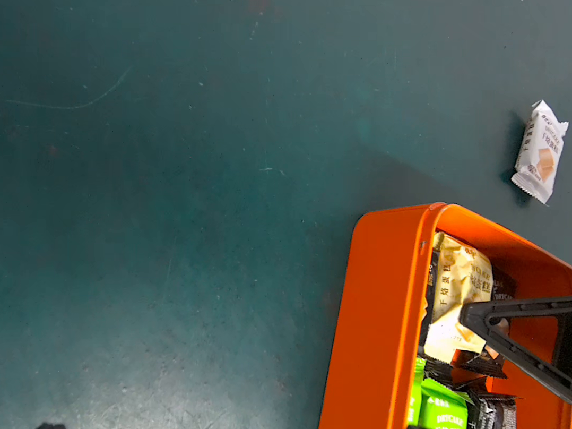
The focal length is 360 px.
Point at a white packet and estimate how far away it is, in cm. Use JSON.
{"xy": [536, 167], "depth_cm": 32.5}
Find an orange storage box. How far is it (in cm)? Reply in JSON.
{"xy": [363, 423], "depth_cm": 20.0}
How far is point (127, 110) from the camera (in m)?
0.181
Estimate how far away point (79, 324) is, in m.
0.170
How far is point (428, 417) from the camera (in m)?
0.225
